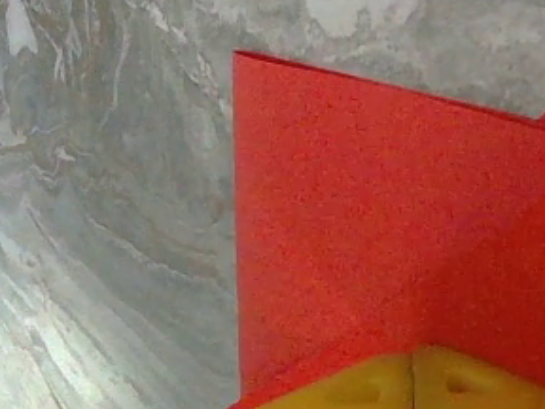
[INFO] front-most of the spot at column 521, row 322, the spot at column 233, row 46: The spot at column 521, row 322
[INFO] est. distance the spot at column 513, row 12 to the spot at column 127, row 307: 12.9 cm
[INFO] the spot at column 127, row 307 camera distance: 18.1 cm
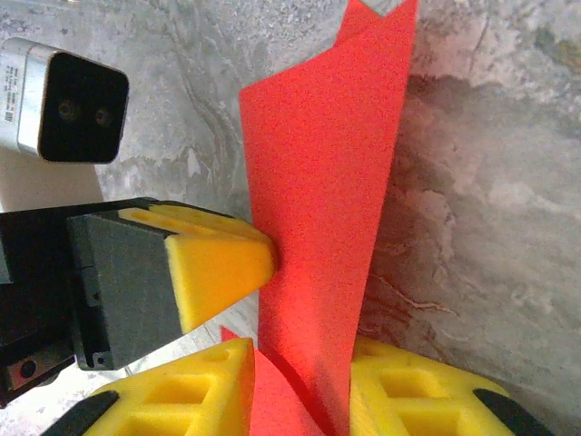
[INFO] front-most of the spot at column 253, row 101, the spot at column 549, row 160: The spot at column 549, row 160
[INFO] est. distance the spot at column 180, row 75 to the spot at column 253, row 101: 9.8 cm
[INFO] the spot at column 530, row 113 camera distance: 6.6 cm
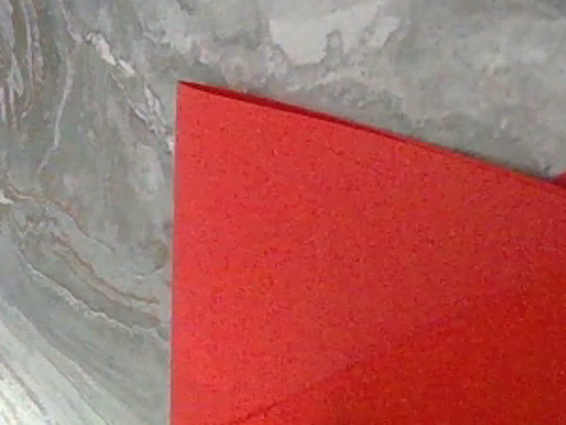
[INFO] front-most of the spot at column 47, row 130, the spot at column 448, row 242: The spot at column 448, row 242
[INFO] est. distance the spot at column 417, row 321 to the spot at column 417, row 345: 0.3 cm
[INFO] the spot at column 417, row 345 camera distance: 8.0 cm
